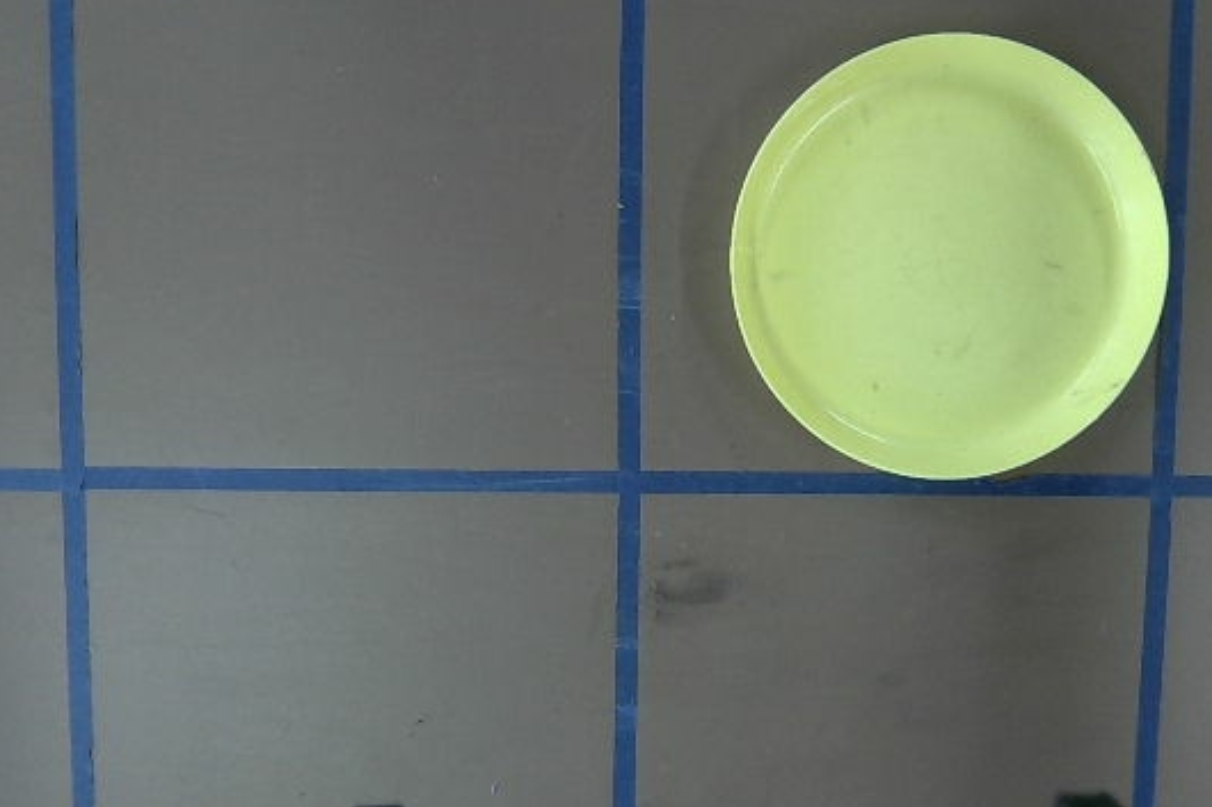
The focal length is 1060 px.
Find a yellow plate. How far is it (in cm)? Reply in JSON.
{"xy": [950, 241], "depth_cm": 45.8}
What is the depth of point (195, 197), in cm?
45.5
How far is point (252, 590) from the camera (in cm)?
47.1
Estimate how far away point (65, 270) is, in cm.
45.7
